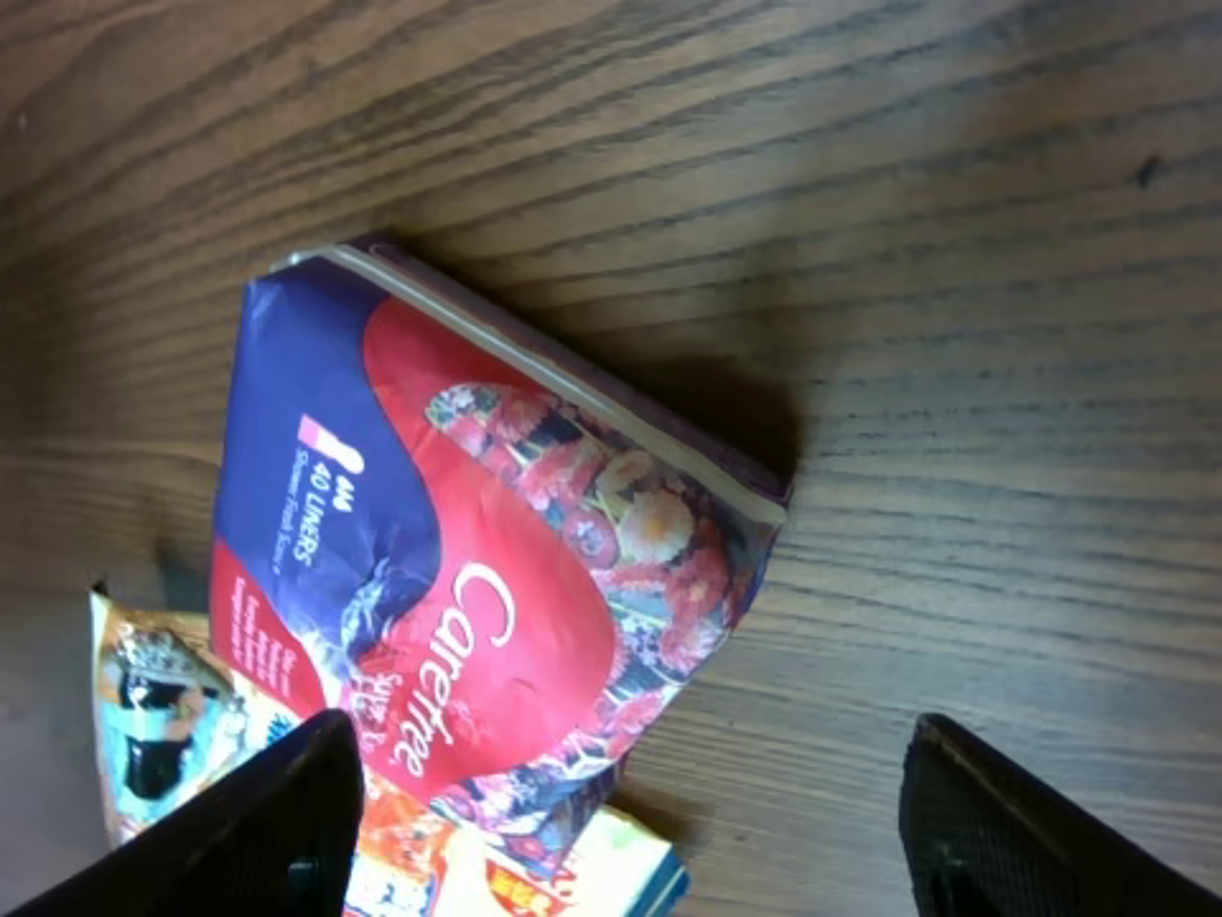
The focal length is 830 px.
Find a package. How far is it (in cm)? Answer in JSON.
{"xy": [495, 536], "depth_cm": 16.0}
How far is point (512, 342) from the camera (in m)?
0.174
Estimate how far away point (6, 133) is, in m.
0.241
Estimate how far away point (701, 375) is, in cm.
19.0
